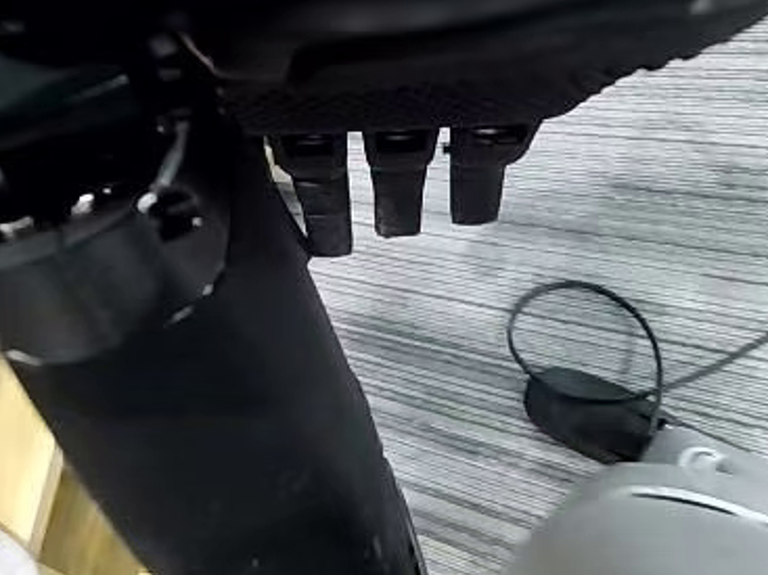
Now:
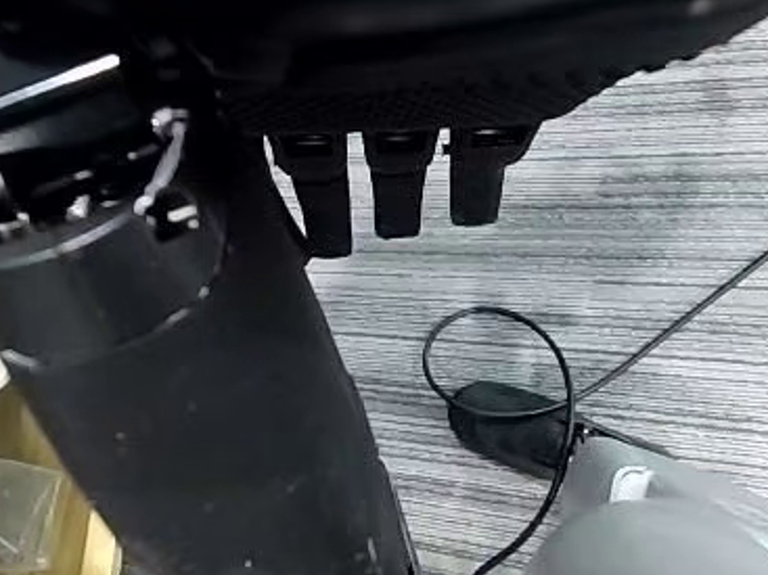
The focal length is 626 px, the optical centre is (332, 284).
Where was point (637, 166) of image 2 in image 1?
[765, 158]
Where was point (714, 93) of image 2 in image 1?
out of view
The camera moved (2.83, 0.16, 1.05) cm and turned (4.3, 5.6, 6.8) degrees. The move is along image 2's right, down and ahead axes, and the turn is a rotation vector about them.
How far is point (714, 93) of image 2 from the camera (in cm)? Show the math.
Same point in image 1: out of view, so can't triangulate
Estimated depth ≈ 56.1 cm
